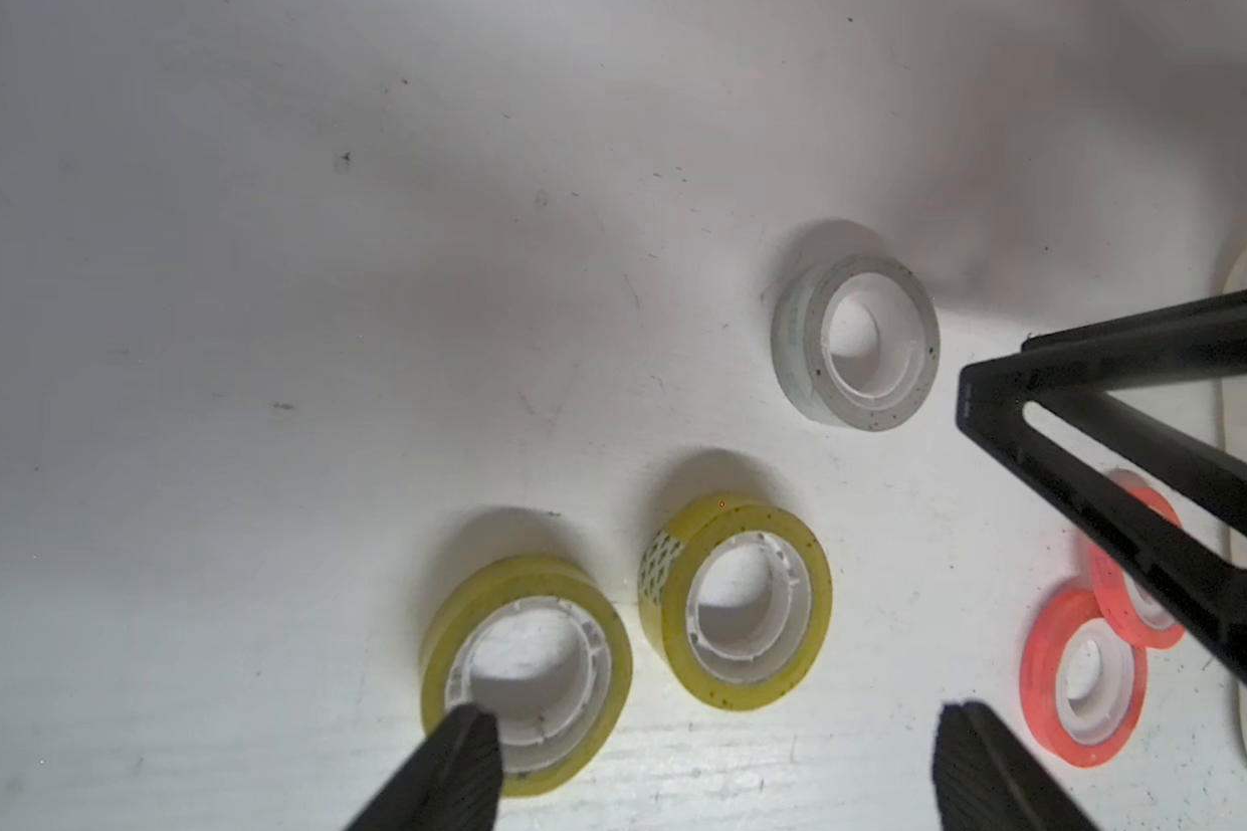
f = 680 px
the tape at <737, 646> depth: 0.179m
the tape at <737, 646> aperture needed: 0.047m
